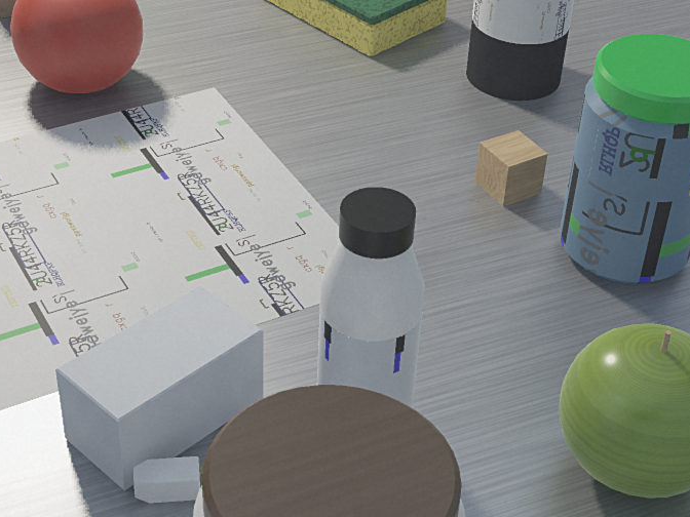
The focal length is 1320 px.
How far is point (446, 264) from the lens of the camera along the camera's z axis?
694 millimetres

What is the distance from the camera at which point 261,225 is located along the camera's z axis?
0.713m

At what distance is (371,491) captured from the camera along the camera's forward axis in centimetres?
36.8

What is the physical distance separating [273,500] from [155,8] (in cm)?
59.3

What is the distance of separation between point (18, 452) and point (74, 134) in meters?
0.252

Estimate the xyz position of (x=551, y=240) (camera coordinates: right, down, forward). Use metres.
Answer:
(0.111, -0.010, 0.713)

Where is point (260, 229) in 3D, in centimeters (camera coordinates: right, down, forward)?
(-4.6, -1.6, 71.0)

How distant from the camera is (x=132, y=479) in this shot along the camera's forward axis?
0.564m

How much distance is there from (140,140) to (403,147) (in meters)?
0.154

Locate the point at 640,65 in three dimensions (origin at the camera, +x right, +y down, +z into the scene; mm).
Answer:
(142, -93, 637)

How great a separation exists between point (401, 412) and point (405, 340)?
0.149 m

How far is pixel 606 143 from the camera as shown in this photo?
63.9cm

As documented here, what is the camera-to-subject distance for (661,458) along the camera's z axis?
1.749 ft

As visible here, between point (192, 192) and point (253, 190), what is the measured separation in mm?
34

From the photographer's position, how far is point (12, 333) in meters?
0.638

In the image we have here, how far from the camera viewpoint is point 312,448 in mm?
380

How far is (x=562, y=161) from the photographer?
772 millimetres

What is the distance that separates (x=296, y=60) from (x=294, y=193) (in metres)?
0.146
